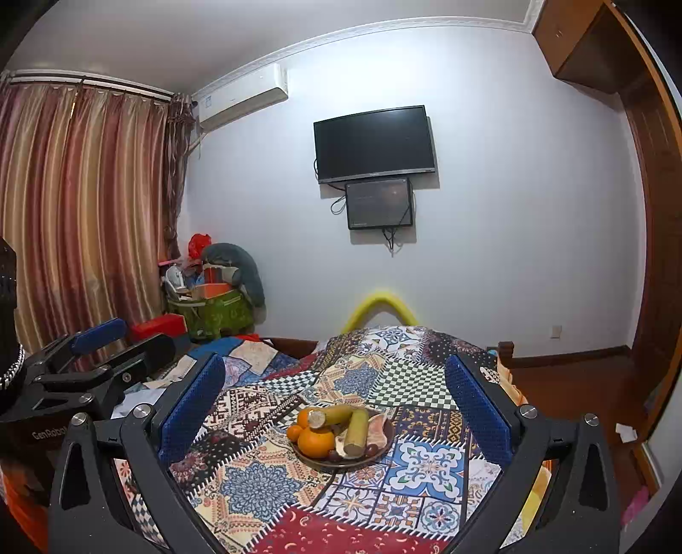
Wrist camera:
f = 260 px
(1) Give me the depth of the spot at pixel (534, 163).
[A] 1.14 meters
[B] 1.69 meters
[C] 3.74 meters
[D] 2.52 meters
Solution: [A]
(2) Give me the range from the camera to the spot at pixel (352, 81).
[A] 12.05 meters
[B] 1.41 meters
[C] 5.90 meters
[D] 2.88 meters
Solution: [B]
(3) Is it the case that the spot at pixel (223, 206) lies farther from the camera than the spot at pixel (291, 431)?
[A] No
[B] Yes
Solution: [B]
(4) Looking at this photo, what's the depth of the spot at pixel (120, 226)?
[A] 2.39 meters
[B] 4.00 meters
[C] 1.43 meters
Solution: [C]
(5) Checking: how far is the spot at pixel (518, 272) from my camera right now?
[A] 0.66 meters
[B] 2.69 meters
[C] 1.33 meters
[D] 5.43 meters
Solution: [C]
(6) Now find how far the spot at pixel (380, 273) is from the spot at pixel (534, 163).
[A] 0.52 meters
[B] 0.81 meters
[C] 1.26 meters
Solution: [C]
